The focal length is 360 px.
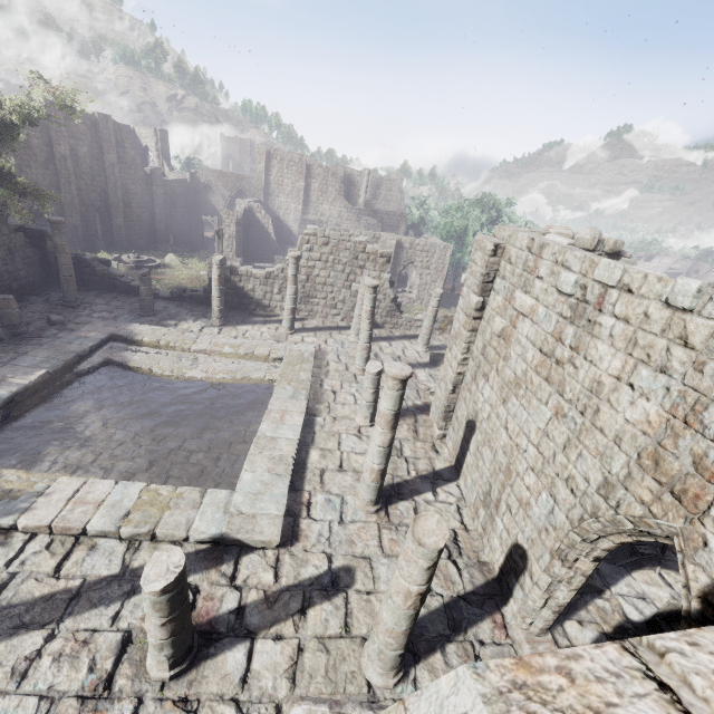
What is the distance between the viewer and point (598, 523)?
540 cm

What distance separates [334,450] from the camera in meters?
10.8

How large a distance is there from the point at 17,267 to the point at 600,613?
983 inches

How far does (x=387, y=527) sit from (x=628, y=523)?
5.15m

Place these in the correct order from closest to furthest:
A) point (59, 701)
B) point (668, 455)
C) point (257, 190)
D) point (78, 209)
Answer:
point (668, 455) → point (59, 701) → point (78, 209) → point (257, 190)

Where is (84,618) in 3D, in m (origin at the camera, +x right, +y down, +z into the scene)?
(-4.59, 4.40, 6.00)

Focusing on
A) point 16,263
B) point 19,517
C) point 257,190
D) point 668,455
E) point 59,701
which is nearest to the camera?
point 668,455

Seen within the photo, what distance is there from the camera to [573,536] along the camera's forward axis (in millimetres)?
5828

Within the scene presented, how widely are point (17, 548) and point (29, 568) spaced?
591mm

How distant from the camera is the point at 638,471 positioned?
492cm

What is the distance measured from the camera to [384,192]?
183 feet

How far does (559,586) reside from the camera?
6.27 metres

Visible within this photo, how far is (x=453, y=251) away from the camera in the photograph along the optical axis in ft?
135

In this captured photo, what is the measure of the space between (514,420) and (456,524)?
3.25 m

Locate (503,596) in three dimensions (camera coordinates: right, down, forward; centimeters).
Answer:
(313, 510, 761)

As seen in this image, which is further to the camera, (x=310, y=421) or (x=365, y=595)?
(x=310, y=421)

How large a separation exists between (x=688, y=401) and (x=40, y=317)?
841 inches

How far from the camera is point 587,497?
5.74 meters

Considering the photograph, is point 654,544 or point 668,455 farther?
point 654,544

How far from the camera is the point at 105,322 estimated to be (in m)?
15.4

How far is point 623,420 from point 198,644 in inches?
299

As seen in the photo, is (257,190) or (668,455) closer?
(668,455)

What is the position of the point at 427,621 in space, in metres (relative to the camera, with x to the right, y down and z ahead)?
(1.36, 5.09, 6.86)
